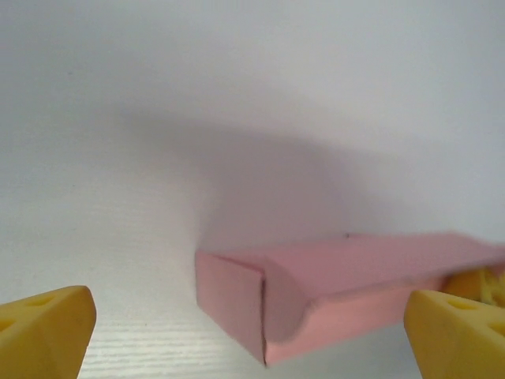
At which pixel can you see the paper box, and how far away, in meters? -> [331, 293], 0.121 m
